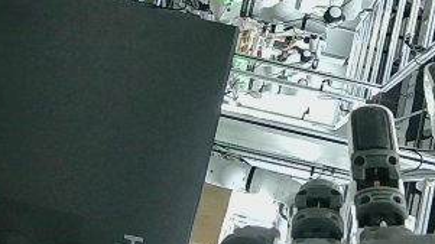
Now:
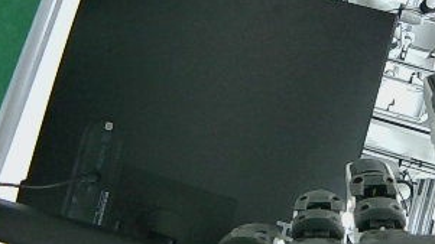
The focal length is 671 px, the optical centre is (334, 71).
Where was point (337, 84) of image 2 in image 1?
[181, 97]
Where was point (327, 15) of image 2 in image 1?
[169, 30]
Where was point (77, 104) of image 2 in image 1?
out of view
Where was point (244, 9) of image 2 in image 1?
[87, 27]
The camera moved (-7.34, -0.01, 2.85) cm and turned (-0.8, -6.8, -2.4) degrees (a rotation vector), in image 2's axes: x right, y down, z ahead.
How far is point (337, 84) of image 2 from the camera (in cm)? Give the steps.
Match in image 1: (181, 97)
Lens distortion: small
Corrected for the turn = (181, 97) rotated by (0.8, 6.8, 2.4) degrees = (262, 83)
Parallax in x = 262 - 337 = -75 px
Pixels from centre = 262 - 334 = -72 px
Depth = (focal length × move right - pixels from centre × move ahead) / parallax = (671 × (-7.34) - (-72) × 2.85) / (-75) = (-4925.14 - (-205.2)) / (-75) = -4719.94 / (-75) = 62.9 cm
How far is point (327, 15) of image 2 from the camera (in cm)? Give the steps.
Match in image 1: (169, 30)
Lens distortion: small
Corrected for the turn = (169, 30) rotated by (0.8, 6.8, 2.4) degrees = (253, 16)
Parallax in x = 253 - 327 = -74 px
Pixels from centre = 253 - 334 = -81 px
Depth = (focal length × move right - pixels from centre × move ahead) / parallax = (671 × (-7.34) - (-81) × 2.85) / (-74) = (-4925.14 - (-230.85)) / (-74) = -4694.29 / (-74) = 63.4 cm
